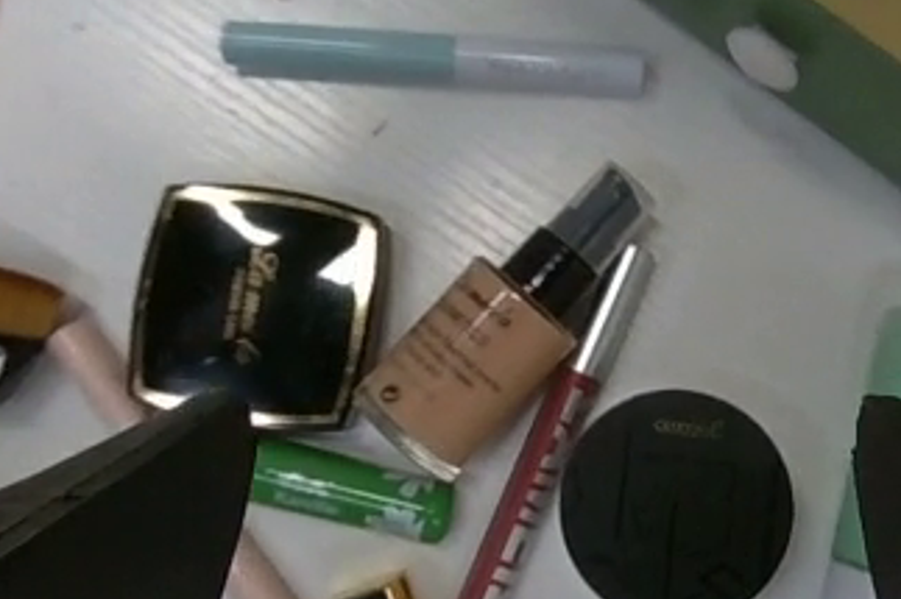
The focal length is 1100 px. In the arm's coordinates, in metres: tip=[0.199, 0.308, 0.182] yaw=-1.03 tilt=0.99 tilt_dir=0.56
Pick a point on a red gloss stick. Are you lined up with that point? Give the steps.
Red gloss stick: at (531, 483)
Spot straight below the gripper: (593, 420)
Gap right in the image ≈ -0.018 m
Gap up in the image ≈ -0.017 m
Image right, in the arm's axes = (cos(yaw), sin(yaw)) = (cos(-1.03), sin(-1.03)) = (0.515, -0.857)
Image up, in the arm's axes = (-sin(yaw), cos(yaw)) = (0.857, 0.515)
Move = gap right × image right + gap up × image up = -0.018 × (0.515, -0.857) + (-0.017) × (0.857, 0.515) = (-0.024, 0.007) m
Target = tip + move = (0.199, 0.308) + (-0.024, 0.007) = (0.175, 0.315) m
Length of the move = √((-0.024)² + 0.007²) = 0.025 m
Lined up (within 0.02 m)? 0.025 ≥ 0.02, so no
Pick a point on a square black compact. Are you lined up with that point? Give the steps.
Square black compact: at (260, 282)
Spot straight below the gripper: (593, 420)
Gap right in the image ≈ -0.092 m
Gap up in the image ≈ 0.038 m
Image right, in the arm's axes = (cos(yaw), sin(yaw)) = (cos(-1.03), sin(-1.03)) = (0.515, -0.857)
Image up, in the arm's axes = (-sin(yaw), cos(yaw)) = (0.857, 0.515)
Move = gap right × image right + gap up × image up = -0.092 × (0.515, -0.857) + 0.038 × (0.857, 0.515) = (-0.015, 0.098) m
Target = tip + move = (0.199, 0.308) + (-0.015, 0.098) = (0.184, 0.406) m
Length of the move = √((-0.015)² + 0.098²) = 0.099 m
Lined up (within 0.02 m)? 0.099 ≥ 0.02, so no
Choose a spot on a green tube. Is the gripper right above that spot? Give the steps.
Green tube: at (316, 483)
Spot straight below the gripper: (593, 420)
Gap right in the image ≈ -0.075 m
Gap up in the image ≈ -0.017 m
Image right, in the arm's axes = (cos(yaw), sin(yaw)) = (cos(-1.03), sin(-1.03)) = (0.515, -0.857)
Image up, in the arm's axes = (-sin(yaw), cos(yaw)) = (0.857, 0.515)
Move = gap right × image right + gap up × image up = -0.075 × (0.515, -0.857) + (-0.017) × (0.857, 0.515) = (-0.053, 0.056) m
Target = tip + move = (0.199, 0.308) + (-0.053, 0.056) = (0.146, 0.364) m
Length of the move = √((-0.053)² + 0.056²) = 0.077 m
Lined up (within 0.02 m)? 0.077 ≥ 0.02, so no
